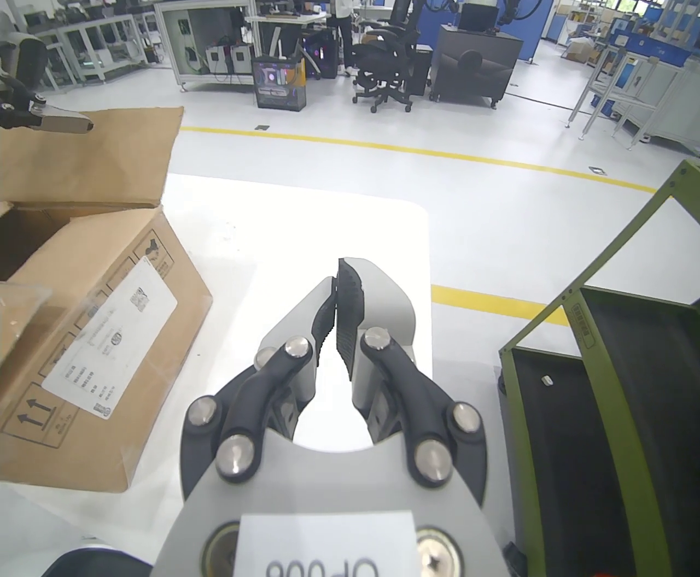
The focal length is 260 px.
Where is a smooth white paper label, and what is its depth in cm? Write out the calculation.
Position in the image: (108, 339)
Opposite edges: (72, 404), (154, 268)
Size in the image = sqrt((154 - 72)**2 + (404 - 268)**2) = 159 px
Real size ~ 13.3 cm
Depth = focal length * real size / size in the image = 260 * 13.3 / 159 = 21.7 cm
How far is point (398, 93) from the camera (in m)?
2.718
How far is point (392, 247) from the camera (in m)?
0.463
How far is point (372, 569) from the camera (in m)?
0.043
